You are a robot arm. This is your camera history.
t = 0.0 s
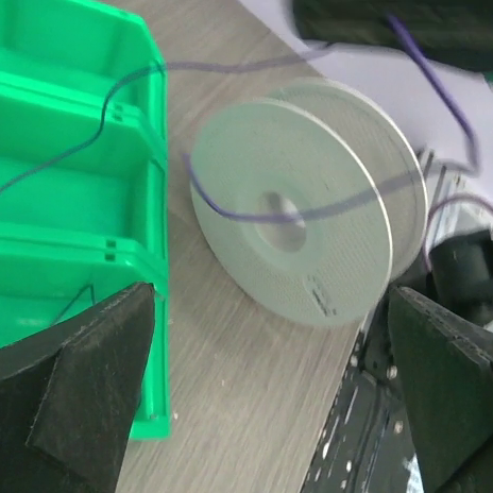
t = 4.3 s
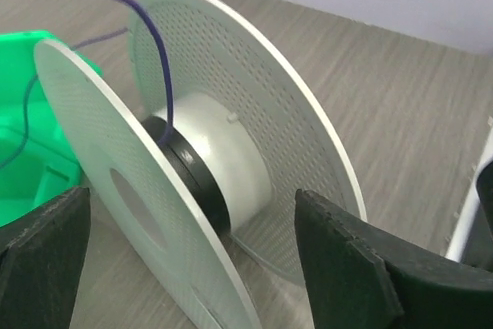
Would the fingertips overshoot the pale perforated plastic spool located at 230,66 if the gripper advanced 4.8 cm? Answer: no
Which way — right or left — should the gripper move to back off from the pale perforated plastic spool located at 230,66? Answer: left
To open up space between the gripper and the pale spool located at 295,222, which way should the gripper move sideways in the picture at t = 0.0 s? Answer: left
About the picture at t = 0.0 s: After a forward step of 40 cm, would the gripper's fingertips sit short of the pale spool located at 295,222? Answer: no
